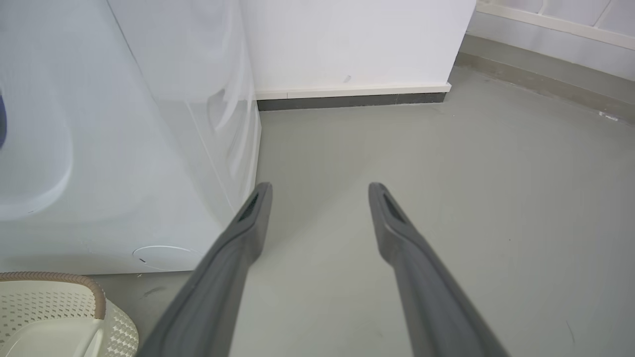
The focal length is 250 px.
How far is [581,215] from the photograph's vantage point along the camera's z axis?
1.809ft

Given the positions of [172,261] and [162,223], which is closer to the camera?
[162,223]

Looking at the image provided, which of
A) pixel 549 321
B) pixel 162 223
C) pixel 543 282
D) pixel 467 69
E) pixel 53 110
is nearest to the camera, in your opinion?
pixel 53 110

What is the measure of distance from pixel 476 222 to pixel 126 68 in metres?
0.665

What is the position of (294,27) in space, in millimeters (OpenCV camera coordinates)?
(-60, -428, 699)

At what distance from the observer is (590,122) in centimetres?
80.9

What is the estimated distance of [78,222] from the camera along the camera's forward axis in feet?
1.068

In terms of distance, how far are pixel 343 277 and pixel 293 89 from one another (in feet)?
2.052

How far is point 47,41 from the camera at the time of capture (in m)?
0.164

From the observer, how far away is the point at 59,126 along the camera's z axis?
232mm

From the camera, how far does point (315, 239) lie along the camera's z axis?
1.794 feet

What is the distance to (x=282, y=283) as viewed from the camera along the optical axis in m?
0.484

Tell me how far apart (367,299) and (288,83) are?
681mm

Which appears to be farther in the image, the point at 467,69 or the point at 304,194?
the point at 467,69

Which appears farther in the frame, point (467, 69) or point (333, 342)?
point (467, 69)

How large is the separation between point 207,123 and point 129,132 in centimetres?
10.8

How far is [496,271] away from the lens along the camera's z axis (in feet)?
1.565

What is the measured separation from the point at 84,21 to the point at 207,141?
175 mm

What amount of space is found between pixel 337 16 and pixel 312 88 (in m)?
0.227

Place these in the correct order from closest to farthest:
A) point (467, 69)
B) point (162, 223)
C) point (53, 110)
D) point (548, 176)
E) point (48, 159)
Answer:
point (53, 110), point (48, 159), point (162, 223), point (548, 176), point (467, 69)

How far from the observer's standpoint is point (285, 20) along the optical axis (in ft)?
2.247

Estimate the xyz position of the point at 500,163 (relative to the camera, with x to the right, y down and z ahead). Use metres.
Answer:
(0.524, -0.036, 0.685)

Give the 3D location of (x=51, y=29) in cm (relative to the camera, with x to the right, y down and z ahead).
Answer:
(-18.4, -10.3, 15.9)
